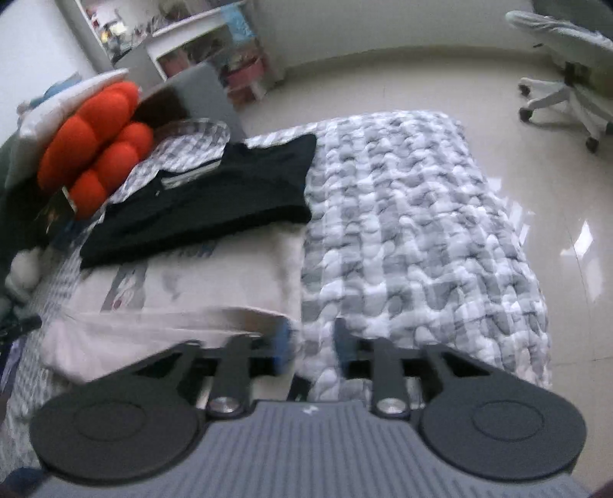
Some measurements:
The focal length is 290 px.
Q: For this image, is the camera closer to the point at (426, 167) or not, when compared with the bed located at (402, 230)?
A: no
Q: For this image, is the camera closer to the point at (322, 315) or not, when compared with the point at (169, 228)?
A: yes
Q: For this image, is the camera closer to the point at (531, 217) or not, when compared with the point at (502, 367)?
A: no
